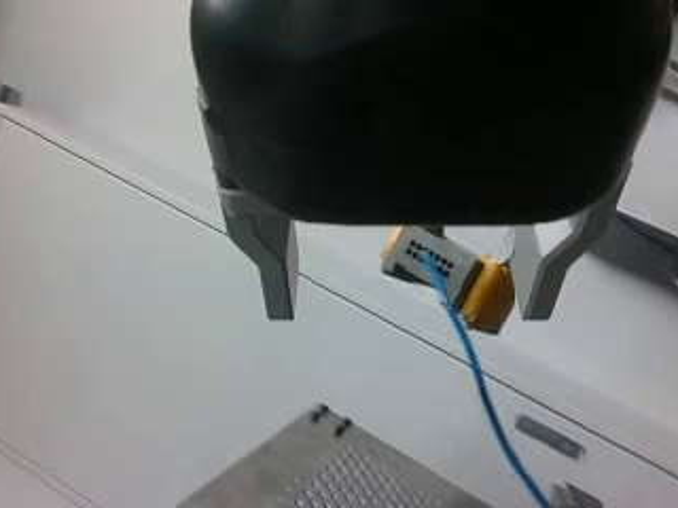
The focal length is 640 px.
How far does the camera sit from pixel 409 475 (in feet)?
2.167

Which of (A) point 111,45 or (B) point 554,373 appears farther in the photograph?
(A) point 111,45

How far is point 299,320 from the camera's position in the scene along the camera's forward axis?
1221mm

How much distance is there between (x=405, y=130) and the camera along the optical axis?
8.1cm

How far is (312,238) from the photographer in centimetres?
145.4

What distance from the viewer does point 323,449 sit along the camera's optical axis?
2.060 feet

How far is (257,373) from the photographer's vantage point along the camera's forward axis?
4.128ft

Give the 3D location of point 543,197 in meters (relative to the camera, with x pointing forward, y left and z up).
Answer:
(0.089, -0.029, 0.008)

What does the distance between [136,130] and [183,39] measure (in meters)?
0.248

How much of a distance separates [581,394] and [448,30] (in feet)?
4.112

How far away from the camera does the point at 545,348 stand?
1.329 m

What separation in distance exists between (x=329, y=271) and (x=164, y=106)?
0.628 metres

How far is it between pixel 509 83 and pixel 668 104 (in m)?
1.341

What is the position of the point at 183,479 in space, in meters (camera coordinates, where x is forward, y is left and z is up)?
(1.327, 0.320, -0.465)

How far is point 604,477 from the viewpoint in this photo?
1.053m

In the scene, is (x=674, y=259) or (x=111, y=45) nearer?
(x=674, y=259)

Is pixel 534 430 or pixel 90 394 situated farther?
pixel 90 394

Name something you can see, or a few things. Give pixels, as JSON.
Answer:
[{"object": "cable", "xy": [482, 386]}]
